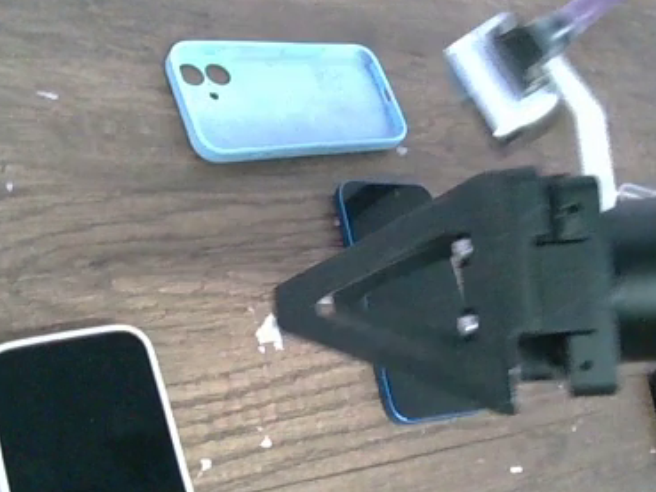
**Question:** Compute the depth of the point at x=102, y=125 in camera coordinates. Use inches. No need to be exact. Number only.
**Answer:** 14

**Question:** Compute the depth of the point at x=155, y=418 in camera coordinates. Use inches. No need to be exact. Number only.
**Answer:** 12

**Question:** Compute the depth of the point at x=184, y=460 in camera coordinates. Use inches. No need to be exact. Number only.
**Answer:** 12

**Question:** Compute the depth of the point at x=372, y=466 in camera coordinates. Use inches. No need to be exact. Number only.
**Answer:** 14

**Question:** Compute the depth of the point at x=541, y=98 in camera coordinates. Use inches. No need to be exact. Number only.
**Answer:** 9

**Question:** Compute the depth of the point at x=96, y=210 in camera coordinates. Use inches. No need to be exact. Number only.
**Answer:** 13

